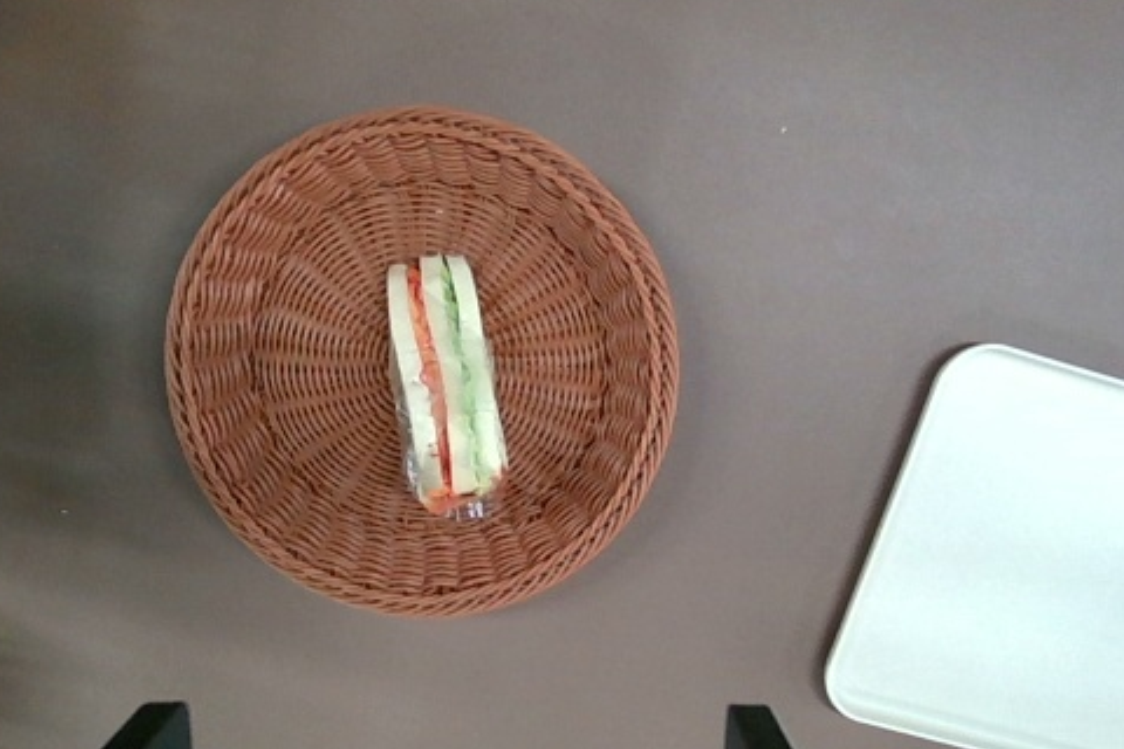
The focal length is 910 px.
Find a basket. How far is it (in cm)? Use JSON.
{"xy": [293, 438], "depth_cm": 57.4}
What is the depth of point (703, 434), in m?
0.581
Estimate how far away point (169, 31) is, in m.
0.534
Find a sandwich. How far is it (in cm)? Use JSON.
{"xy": [443, 380], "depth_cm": 48.7}
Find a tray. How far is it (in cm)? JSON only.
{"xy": [1090, 581], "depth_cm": 59.6}
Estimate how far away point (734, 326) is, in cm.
56.7
